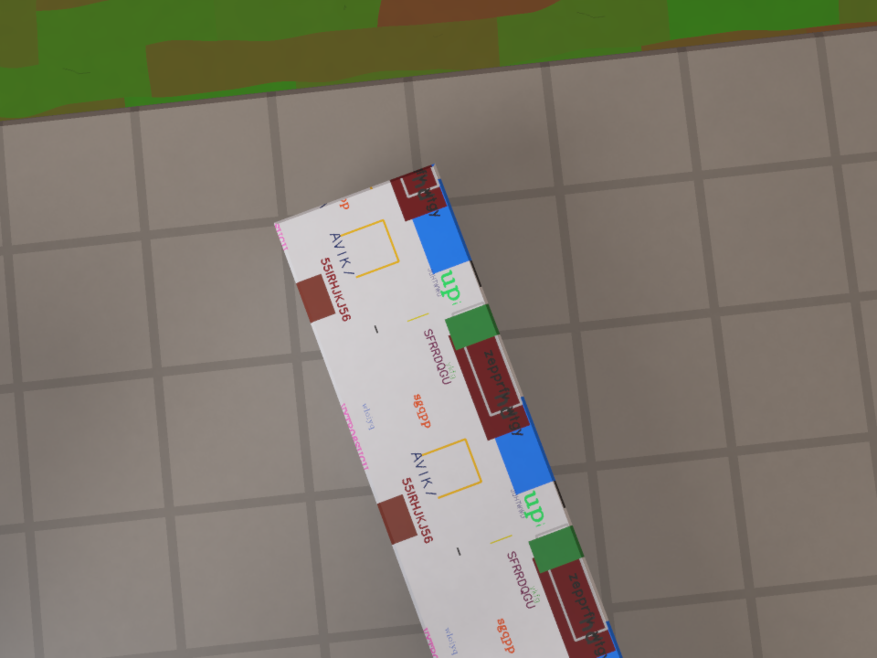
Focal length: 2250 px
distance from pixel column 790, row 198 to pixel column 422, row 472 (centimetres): 12.8
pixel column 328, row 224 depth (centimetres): 56.2
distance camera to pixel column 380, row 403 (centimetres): 55.5
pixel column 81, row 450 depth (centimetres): 59.3
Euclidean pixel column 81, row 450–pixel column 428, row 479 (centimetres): 10.0
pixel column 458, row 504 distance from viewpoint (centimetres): 55.1
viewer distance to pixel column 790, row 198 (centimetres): 59.8
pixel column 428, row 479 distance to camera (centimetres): 55.2
